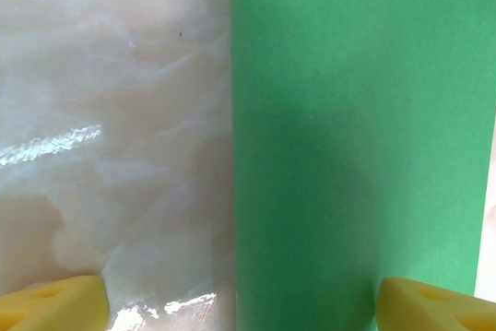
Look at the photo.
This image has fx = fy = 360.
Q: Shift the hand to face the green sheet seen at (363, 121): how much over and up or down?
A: 3.2cm to the right, 3.9cm up.
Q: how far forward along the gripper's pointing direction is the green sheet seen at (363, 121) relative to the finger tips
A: ~2.1cm.
